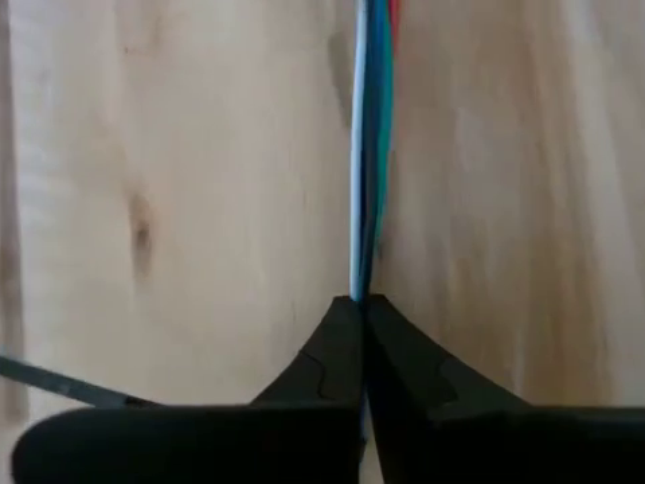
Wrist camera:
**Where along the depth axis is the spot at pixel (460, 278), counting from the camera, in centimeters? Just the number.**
10.1

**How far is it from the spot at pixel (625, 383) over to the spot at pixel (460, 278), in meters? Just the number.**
0.040

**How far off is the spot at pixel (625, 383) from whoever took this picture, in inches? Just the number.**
3.5

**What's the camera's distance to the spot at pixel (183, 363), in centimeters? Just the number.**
12.2

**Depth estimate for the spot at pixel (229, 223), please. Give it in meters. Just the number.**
0.120

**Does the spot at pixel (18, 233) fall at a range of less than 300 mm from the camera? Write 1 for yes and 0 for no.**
1

